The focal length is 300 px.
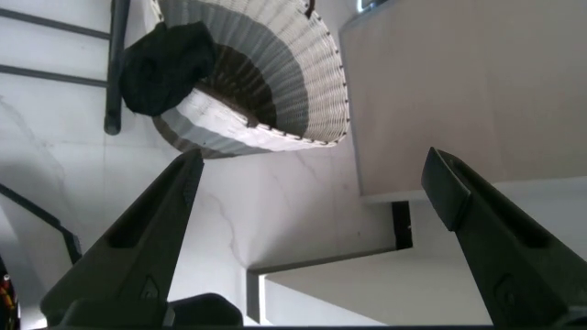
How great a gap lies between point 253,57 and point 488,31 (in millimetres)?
749

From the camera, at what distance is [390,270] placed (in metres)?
0.911

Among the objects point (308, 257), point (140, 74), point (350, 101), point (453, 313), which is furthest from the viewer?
point (350, 101)

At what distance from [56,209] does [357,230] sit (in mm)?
1029

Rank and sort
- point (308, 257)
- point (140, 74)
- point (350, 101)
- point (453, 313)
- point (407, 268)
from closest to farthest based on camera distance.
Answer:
1. point (140, 74)
2. point (453, 313)
3. point (407, 268)
4. point (308, 257)
5. point (350, 101)

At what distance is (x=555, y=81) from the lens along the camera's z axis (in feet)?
2.682

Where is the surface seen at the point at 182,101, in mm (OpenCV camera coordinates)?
(-200, -116, 547)

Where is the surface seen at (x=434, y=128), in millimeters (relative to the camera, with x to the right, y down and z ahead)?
(513, -127, 1062)

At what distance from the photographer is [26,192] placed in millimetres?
693

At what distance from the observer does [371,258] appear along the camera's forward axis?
3.651ft

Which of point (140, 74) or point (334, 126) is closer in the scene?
point (140, 74)

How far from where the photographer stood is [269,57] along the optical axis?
83.2 cm

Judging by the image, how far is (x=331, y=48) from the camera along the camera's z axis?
69.0 centimetres

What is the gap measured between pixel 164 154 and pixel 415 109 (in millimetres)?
892

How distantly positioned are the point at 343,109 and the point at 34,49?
0.781 meters

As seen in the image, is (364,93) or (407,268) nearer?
(407,268)

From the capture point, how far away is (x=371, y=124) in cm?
125.6

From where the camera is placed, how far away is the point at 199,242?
0.898 m

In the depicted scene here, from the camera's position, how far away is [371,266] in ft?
3.240

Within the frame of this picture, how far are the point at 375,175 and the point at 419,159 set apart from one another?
197 mm

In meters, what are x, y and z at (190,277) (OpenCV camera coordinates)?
(-0.298, 0.333, 0.869)

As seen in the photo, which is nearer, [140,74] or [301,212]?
[140,74]

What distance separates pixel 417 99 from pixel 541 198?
50.5 centimetres
